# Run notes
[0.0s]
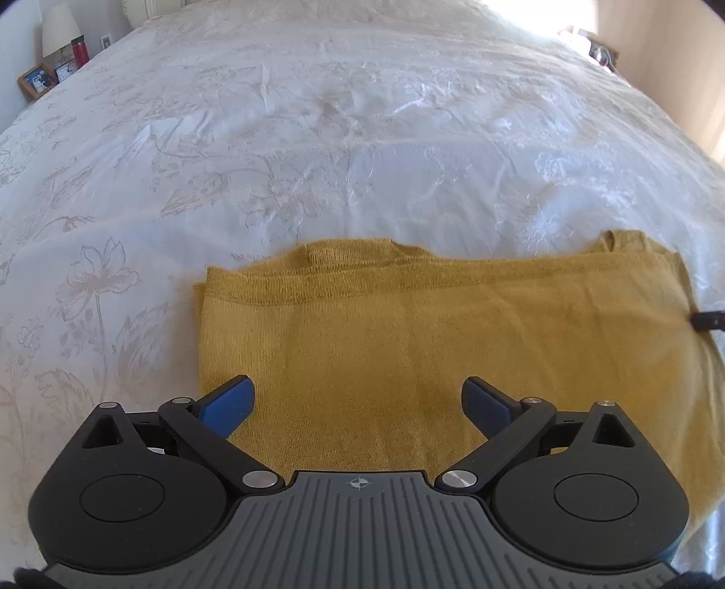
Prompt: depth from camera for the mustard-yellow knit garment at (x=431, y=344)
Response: About 17.2cm

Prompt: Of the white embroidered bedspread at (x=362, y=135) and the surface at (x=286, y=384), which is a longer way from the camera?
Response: The white embroidered bedspread at (x=362, y=135)

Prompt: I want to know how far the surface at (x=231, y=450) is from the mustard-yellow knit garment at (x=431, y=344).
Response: About 12.3cm

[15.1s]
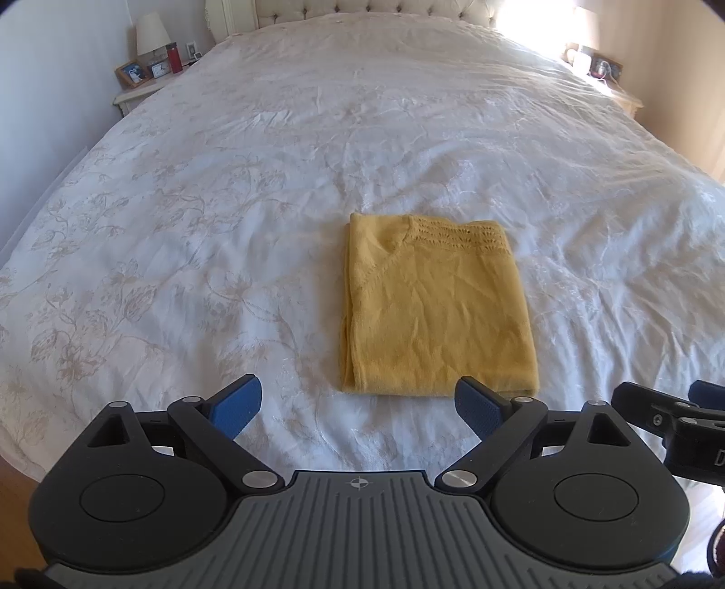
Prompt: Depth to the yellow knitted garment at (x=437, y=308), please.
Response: About 35.3cm

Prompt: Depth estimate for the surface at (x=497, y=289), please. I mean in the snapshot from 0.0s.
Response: About 19.4cm

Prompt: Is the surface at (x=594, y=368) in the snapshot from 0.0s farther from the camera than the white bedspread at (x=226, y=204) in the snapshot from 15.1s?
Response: No

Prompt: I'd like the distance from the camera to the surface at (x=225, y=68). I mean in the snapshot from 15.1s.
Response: About 96.2cm

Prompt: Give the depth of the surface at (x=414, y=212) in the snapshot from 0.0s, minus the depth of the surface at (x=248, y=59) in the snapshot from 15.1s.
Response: -79.5cm

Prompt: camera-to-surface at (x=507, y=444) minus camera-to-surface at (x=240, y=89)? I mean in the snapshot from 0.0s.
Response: About -28.6cm

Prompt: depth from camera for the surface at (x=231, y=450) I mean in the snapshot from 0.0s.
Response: About 7.0cm

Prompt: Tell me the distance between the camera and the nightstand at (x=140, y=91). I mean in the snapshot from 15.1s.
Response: About 123.2cm

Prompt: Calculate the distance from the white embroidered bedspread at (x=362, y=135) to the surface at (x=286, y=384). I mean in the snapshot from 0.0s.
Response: About 23.4cm

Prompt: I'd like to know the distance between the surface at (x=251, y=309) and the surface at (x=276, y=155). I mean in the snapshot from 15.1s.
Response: About 33.2cm

